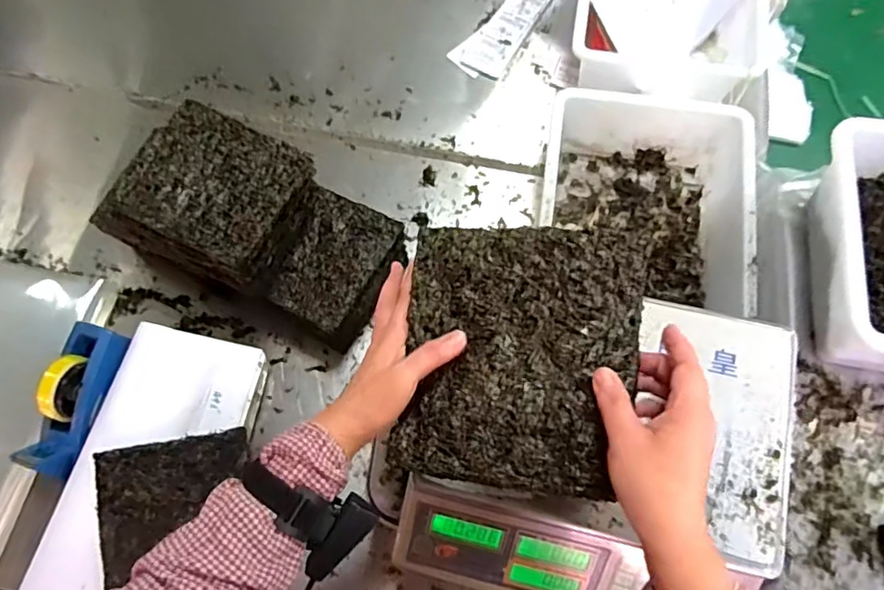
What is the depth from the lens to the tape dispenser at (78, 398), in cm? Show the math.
Edges: (104, 328), (37, 472)
Actual span across the view ≈ 21.4 cm
Span in the image = √((104 - 37)² + (472 - 328)²) = 159 px
Focal length ≈ 580 px
Depth = focal length · actual span / span in the image = 580 · 21.4 / 159 = 78.1 cm
